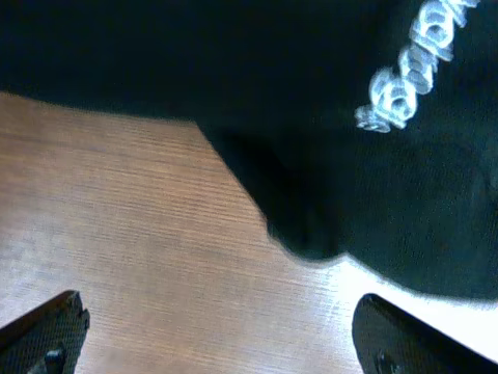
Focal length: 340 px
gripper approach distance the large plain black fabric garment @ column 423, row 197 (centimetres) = 2.6
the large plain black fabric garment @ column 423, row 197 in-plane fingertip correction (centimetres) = right by 6.7 and up by 2.2
